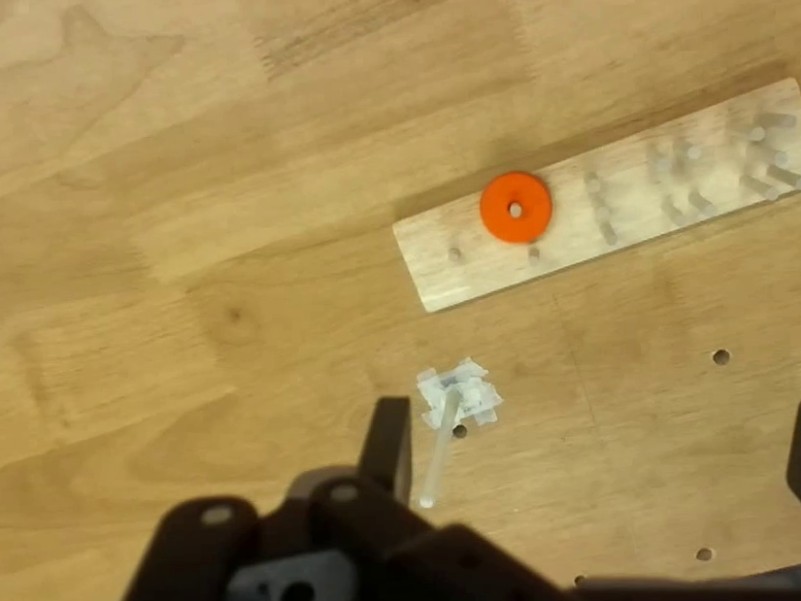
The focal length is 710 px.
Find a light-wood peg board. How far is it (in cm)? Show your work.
Location: (640, 198)
Edge pixels: (592, 149), (627, 248)
Span in the image = sqrt((627 - 592)^2 + (248 - 149)^2) = 105 px
True span ≈ 5.6 cm
Depth = focal length * true span / span in the image = 710 * 5.6 / 105 = 37.9 cm
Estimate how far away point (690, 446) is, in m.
0.432
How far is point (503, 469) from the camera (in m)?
0.448
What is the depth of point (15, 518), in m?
0.493
